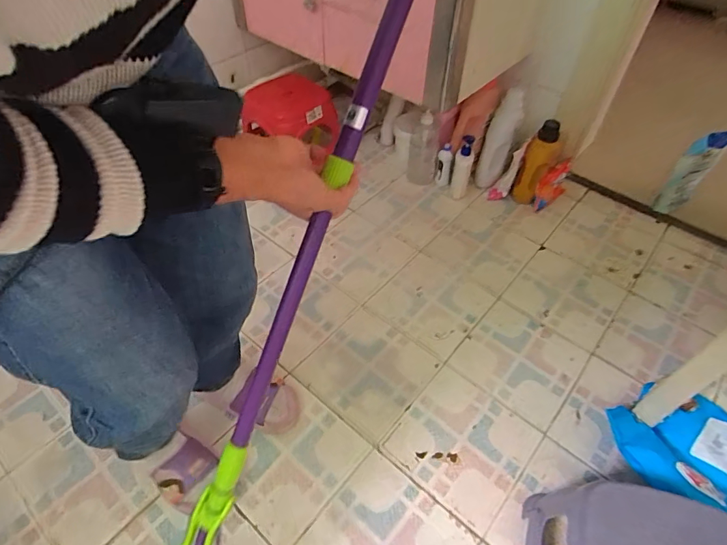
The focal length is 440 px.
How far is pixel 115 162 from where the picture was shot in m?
0.294

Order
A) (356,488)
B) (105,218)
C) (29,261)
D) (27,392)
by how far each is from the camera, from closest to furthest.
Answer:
(105,218), (29,261), (356,488), (27,392)

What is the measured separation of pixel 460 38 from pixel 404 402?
30.21 inches

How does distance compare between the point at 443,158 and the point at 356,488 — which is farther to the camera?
the point at 443,158

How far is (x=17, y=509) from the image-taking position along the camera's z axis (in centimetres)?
78.6

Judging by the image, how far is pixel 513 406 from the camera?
0.901 metres

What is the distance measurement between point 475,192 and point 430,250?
0.248 metres

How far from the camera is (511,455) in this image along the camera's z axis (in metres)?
0.843

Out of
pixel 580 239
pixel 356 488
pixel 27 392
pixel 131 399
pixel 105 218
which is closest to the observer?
pixel 105 218

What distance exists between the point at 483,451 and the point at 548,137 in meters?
0.868

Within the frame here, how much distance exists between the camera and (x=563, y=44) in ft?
3.840

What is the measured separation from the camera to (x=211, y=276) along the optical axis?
0.586 meters

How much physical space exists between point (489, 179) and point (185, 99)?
1108mm

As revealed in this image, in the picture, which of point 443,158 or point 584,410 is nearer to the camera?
point 584,410

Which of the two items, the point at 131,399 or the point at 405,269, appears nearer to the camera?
the point at 131,399

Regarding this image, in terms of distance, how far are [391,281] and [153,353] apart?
730 mm

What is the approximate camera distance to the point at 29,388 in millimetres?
908

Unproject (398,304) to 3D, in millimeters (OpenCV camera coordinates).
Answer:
(84, 76, 1070)

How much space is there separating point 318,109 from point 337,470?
0.953m

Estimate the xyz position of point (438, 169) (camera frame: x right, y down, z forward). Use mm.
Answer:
(225, -308, 1322)

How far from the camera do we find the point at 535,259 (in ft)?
3.825

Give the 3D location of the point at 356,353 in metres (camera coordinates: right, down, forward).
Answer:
(-0.016, 0.184, 1.005)

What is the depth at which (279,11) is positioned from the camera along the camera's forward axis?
1237 millimetres
